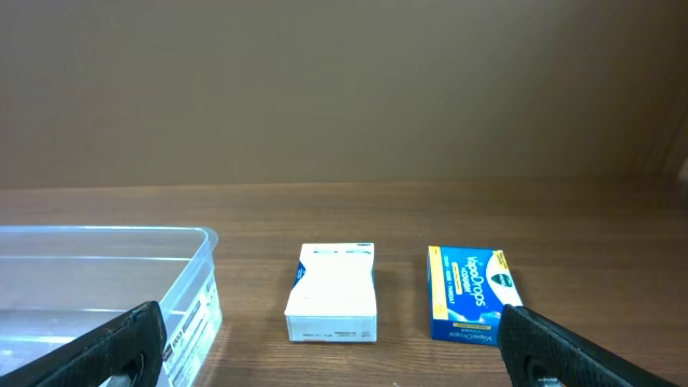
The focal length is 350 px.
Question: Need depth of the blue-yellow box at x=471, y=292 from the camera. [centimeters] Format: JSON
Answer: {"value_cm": 32.5}

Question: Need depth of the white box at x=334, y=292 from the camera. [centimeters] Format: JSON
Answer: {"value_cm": 31.8}

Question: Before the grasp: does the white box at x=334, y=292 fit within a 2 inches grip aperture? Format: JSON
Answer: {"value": false}

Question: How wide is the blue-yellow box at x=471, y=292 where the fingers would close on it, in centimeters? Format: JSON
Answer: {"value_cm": 8.1}

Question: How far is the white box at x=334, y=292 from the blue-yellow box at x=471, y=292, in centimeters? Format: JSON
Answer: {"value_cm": 12.8}

